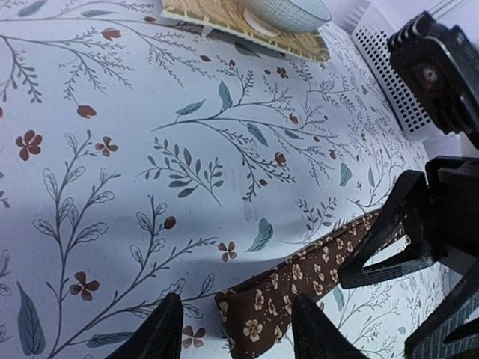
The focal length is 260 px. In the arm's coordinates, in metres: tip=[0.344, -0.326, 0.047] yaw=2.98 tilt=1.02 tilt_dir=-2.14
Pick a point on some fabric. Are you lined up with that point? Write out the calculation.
Fabric: pixel (117, 80)
Going straight down, the gripper lands at: (213, 302)
Gap right in the image: about -0.068 m
Gap up in the image: about 0.127 m
Image right, in the arm's axes = (cos(yaw), sin(yaw)) = (cos(2.98), sin(2.98)) = (-0.987, 0.161)
Image up, in the arm's axes = (-sin(yaw), cos(yaw)) = (-0.161, -0.987)
Move = gap right * image right + gap up * image up = -0.068 * (-0.987, 0.161) + 0.127 * (-0.161, -0.987) = (0.047, -0.136) m
Target = tip + move = (0.344, -0.326) + (0.047, -0.136) = (0.391, -0.462) m
Length of the move = sqrt(0.047^2 + (-0.136)^2) = 0.144 m
Lined up (within 0.02 m)? 0.144 >= 0.02, so no
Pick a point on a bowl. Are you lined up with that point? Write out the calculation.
Bowl: pixel (272, 18)
Going straight down, the gripper lands at: (213, 302)
Gap right in the image: about 0.036 m
Gap up in the image: about 0.232 m
Image right, in the arm's axes = (cos(yaw), sin(yaw)) = (cos(2.98), sin(2.98)) = (-0.987, 0.161)
Image up, in the arm's axes = (-sin(yaw), cos(yaw)) = (-0.161, -0.987)
Move = gap right * image right + gap up * image up = 0.036 * (-0.987, 0.161) + 0.232 * (-0.161, -0.987) = (-0.073, -0.223) m
Target = tip + move = (0.344, -0.326) + (-0.073, -0.223) = (0.271, -0.549) m
Length of the move = sqrt((-0.073)^2 + (-0.223)^2) = 0.235 m
Lined up (within 0.02 m)? 0.235 >= 0.02, so no
